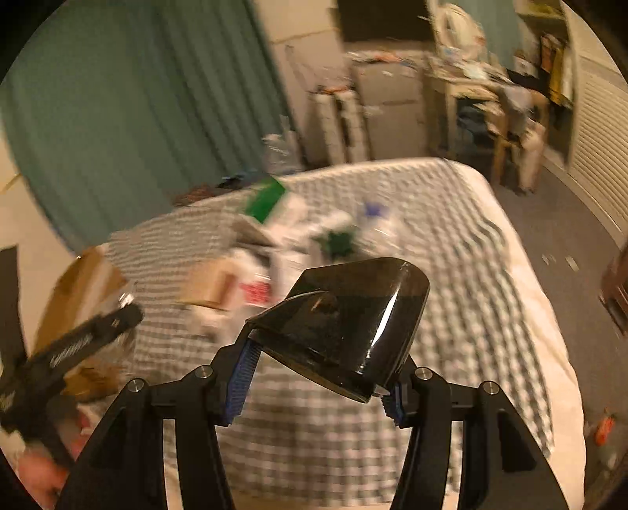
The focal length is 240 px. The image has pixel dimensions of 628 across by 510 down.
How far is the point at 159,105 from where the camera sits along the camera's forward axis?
1.308m

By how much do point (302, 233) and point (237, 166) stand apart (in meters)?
2.077

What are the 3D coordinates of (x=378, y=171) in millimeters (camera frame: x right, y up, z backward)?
(130, 185, -449)

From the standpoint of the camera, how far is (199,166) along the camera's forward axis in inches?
74.20

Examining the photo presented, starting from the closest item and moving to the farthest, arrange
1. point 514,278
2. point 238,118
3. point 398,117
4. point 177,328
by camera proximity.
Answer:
1. point 514,278
2. point 177,328
3. point 398,117
4. point 238,118

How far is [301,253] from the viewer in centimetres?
31.0

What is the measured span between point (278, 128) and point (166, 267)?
5.949 ft

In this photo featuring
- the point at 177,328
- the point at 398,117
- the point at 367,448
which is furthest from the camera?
the point at 398,117

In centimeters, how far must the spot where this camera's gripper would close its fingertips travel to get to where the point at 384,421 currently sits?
15.2

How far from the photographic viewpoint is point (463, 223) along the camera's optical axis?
0.321 metres

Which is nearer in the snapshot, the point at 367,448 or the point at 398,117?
the point at 367,448

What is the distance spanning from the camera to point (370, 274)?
10.4 cm

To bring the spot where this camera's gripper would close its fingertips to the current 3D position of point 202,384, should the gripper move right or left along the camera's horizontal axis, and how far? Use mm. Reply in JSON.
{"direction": "left", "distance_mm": 39}

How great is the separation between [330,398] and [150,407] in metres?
0.204

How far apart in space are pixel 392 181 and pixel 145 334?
539 mm

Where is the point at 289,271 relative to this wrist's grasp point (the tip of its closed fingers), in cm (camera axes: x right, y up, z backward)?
(-3.0, 2.6, -16.7)

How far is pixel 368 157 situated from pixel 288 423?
171.4cm

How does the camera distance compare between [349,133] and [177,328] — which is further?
[349,133]

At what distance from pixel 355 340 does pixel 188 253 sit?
1.547ft

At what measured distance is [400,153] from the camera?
155.0cm

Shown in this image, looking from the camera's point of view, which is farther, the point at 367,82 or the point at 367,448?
the point at 367,82

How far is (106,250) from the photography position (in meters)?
0.609

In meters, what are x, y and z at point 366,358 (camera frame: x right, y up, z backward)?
(0.018, -0.033, -0.077)

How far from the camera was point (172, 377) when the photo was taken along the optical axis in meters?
0.279

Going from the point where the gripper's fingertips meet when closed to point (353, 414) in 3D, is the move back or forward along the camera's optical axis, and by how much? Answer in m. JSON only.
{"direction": "forward", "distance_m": 0.078}

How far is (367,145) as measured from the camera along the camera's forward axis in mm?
1533

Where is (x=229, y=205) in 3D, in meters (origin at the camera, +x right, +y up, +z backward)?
(-0.191, 0.130, -0.511)
